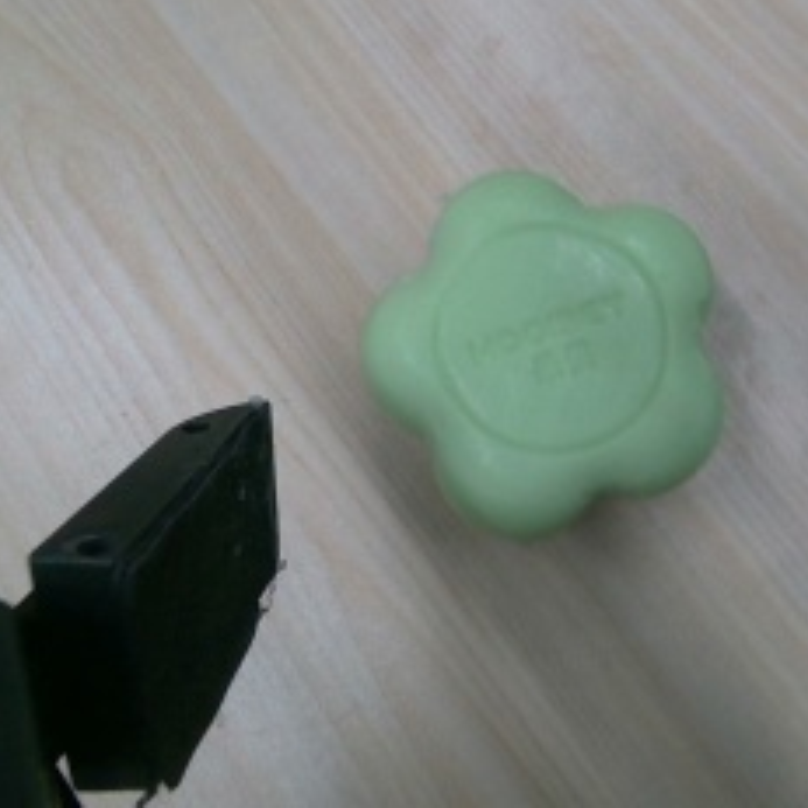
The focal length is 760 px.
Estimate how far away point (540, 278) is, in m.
0.127
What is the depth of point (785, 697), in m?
0.152
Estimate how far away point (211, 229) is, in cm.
16.6
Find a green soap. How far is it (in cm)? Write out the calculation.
Location: (533, 362)
Endpoints: (527, 175), (552, 527)
Apparent size = sqrt((552 - 527)^2 + (527 - 175)^2) = 353 px
Real size ≈ 6.1 cm
Depth = focal length * real size / apparent size = 760 * 6.1 / 353 = 13.1 cm
